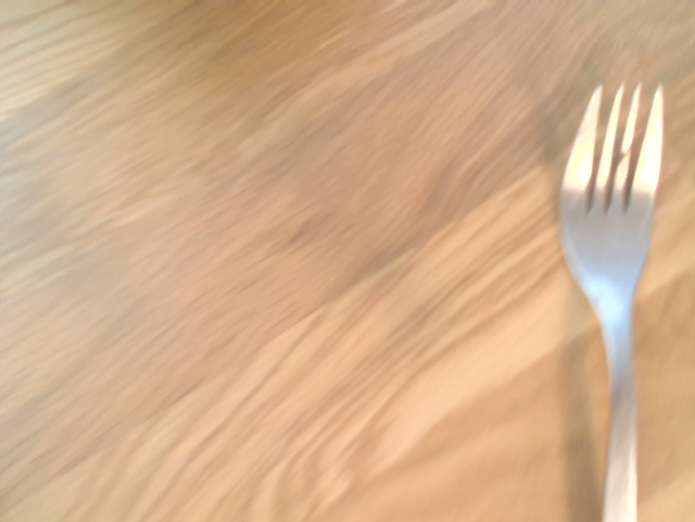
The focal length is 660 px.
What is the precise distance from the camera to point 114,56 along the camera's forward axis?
0.195 meters

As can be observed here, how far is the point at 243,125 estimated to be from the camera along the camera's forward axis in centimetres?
19.5

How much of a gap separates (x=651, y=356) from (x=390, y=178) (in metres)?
0.092

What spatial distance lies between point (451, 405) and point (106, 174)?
0.396 feet

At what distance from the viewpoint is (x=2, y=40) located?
0.639 ft

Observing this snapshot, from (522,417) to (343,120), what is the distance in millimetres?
102

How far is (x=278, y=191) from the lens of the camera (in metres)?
0.194

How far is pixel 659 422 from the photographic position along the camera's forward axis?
193 mm

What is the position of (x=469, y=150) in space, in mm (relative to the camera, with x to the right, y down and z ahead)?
(36, -31, 196)

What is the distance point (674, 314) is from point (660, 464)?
4.4 centimetres

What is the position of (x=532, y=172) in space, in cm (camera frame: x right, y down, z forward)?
(5.5, -2.4, 19.6)

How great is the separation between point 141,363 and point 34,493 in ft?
0.154

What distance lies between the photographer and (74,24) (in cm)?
19.5

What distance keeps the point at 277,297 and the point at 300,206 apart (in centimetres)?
2.8

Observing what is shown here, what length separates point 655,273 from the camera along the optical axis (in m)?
0.195

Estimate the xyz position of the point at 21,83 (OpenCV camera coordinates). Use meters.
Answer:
(-0.096, -0.050, 0.194)

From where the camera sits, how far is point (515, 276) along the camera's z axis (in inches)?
7.66

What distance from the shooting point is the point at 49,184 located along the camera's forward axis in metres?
0.193
